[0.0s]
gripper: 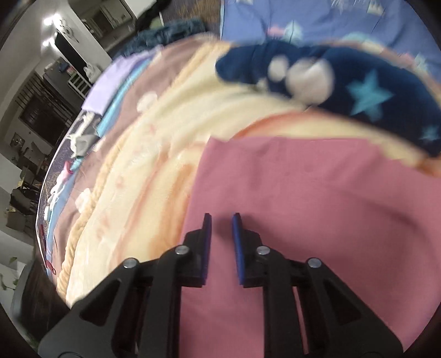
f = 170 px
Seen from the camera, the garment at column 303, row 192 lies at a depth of 12.5 centimeters.
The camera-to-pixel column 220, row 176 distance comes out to 15.2 centimeters.
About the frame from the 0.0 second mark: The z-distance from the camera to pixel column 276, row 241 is 11.6 centimeters.
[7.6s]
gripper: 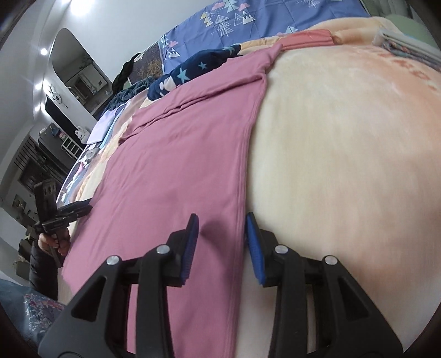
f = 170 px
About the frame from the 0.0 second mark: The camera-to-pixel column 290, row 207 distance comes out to 12.4 centimeters.
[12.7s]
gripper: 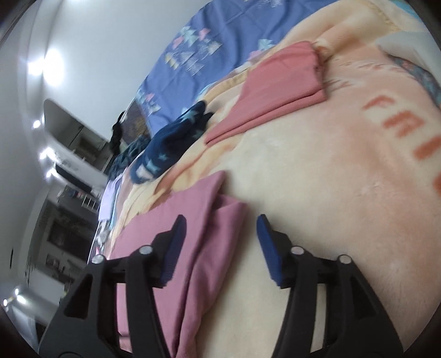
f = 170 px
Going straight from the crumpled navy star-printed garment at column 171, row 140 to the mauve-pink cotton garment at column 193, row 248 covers 29.2 centimeters.
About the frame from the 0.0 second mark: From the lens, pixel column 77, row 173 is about 36.8 centimeters away.
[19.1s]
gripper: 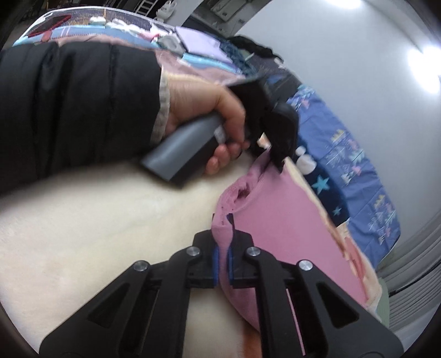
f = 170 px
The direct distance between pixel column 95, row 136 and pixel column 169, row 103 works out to 5.4 centimeters.
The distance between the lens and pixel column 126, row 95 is 7.4 centimeters.
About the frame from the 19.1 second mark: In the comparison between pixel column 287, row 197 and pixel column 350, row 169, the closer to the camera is pixel column 287, row 197.
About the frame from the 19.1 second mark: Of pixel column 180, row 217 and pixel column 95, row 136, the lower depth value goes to pixel column 95, row 136.
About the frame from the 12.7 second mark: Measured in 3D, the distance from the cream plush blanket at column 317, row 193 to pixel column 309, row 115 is 8.2 centimeters.
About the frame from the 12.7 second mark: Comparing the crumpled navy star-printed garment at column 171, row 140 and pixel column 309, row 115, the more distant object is the crumpled navy star-printed garment at column 171, row 140.
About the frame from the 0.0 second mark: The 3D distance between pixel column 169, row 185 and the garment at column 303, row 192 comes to 13.8 centimeters.
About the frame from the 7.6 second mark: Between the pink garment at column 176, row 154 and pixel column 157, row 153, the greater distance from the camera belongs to pixel column 157, row 153.
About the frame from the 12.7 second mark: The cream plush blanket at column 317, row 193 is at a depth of 9.4 centimeters.
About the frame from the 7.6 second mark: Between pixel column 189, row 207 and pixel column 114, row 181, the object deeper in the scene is pixel column 114, row 181.
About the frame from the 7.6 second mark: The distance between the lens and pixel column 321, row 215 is 8.5 centimeters.
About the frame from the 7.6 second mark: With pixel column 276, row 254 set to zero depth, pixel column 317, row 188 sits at 2.5 centimeters.
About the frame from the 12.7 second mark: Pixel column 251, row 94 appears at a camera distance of 28.8 centimeters.
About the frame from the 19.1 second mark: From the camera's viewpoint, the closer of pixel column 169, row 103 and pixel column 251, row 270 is pixel column 251, row 270.
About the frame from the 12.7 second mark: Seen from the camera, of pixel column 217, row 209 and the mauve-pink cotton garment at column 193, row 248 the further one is pixel column 217, row 209.
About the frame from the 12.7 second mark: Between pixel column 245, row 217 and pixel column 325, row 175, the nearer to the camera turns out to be pixel column 325, row 175.
